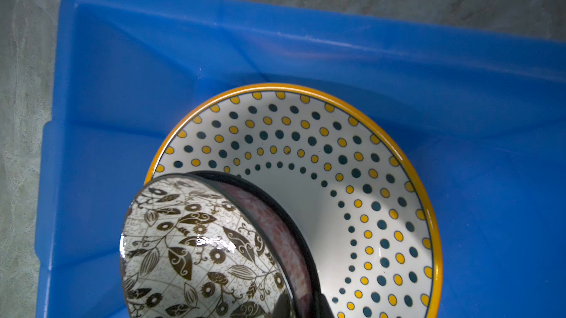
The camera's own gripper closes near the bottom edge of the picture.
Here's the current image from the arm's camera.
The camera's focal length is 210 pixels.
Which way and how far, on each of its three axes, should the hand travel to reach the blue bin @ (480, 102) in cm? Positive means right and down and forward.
[8.0, -7.6, 3.5]
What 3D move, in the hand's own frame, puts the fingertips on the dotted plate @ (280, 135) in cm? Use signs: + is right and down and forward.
[-1.2, -4.9, 8.7]
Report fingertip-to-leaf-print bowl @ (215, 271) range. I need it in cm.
7.9
